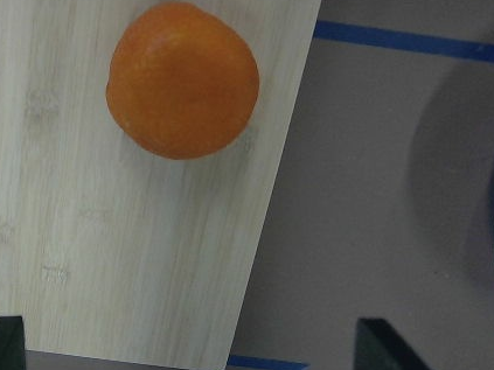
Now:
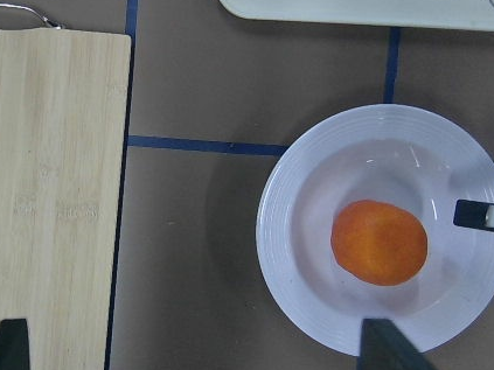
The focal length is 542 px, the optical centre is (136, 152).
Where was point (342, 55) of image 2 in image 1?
out of view
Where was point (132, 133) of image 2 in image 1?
[325, 17]
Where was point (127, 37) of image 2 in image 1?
out of view
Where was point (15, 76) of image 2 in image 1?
out of view
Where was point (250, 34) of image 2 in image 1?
out of view
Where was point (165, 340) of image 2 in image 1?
[317, 309]
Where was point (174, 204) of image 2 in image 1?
[369, 134]
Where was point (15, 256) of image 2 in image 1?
[122, 197]
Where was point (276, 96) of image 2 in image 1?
out of view
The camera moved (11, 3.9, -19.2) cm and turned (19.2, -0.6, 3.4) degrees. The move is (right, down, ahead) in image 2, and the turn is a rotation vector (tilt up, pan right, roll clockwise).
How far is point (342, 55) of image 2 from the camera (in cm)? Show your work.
Match in image 1: out of view, so can't triangulate
Estimated depth ≈ 49.4 cm
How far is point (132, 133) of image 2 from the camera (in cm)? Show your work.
Match in image 1: (325, 17)
Lens distortion: small
Without the rotation = (325, 17) rotated by (-19.2, 0.6, -3.4) degrees = (323, 190)
Parallax in x = 323 - 132 = 191 px
Pixels from centre = 323 - 136 = 187 px
Depth = (focal length * move right - pixels from centre * move ahead) / parallax = (542 * 11 - 187 * (-19.2)) / 191 = (5962 - (-3590.4)) / 191 = 9552.4 / 191 = 50.0 cm
